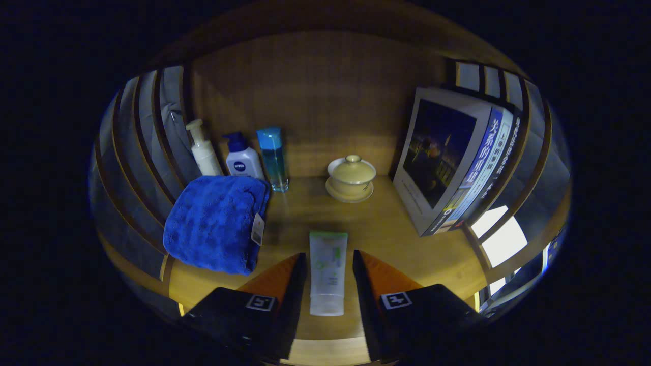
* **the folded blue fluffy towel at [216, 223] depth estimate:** 201 millimetres
